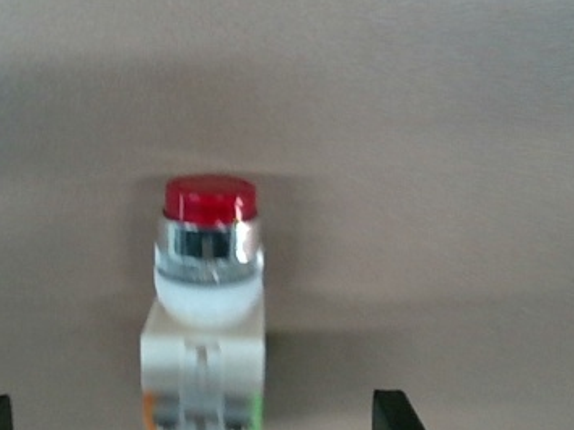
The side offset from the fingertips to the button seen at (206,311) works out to 0.3 centimetres to the right.
